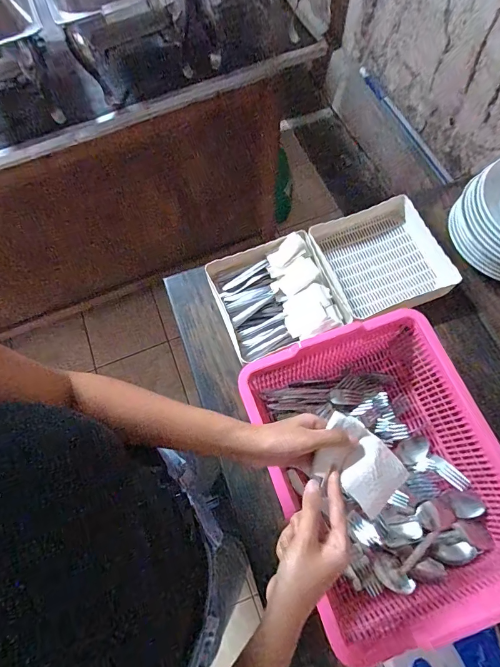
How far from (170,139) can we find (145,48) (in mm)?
190

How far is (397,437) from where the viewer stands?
1.992 feet

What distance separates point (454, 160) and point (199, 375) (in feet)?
4.244

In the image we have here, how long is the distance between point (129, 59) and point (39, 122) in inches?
10.84

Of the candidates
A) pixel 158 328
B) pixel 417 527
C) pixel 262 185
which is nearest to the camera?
pixel 417 527

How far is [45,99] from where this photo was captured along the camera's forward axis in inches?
31.43

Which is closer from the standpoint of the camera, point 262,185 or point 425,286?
point 425,286

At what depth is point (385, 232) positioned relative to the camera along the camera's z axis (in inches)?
30.52

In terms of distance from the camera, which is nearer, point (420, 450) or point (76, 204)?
point (420, 450)

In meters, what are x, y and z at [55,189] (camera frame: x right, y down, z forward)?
(-0.488, -0.362, 0.906)

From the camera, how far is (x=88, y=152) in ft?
2.786

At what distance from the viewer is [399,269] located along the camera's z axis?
2.467 feet

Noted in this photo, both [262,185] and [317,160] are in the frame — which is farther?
[317,160]

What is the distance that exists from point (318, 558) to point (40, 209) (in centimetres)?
99.2

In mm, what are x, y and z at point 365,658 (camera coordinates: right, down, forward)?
(136, 382, 454)

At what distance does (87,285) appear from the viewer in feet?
4.123

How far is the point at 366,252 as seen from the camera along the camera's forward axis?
30.30 inches

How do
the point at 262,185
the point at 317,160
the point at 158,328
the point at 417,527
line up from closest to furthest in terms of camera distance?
1. the point at 417,527
2. the point at 262,185
3. the point at 158,328
4. the point at 317,160

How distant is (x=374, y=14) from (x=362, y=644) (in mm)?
1954

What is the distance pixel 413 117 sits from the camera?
1.497 m

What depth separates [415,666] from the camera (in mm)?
497

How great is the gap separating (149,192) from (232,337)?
617mm

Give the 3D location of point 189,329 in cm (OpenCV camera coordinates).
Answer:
(-11.9, -0.8, 72.7)
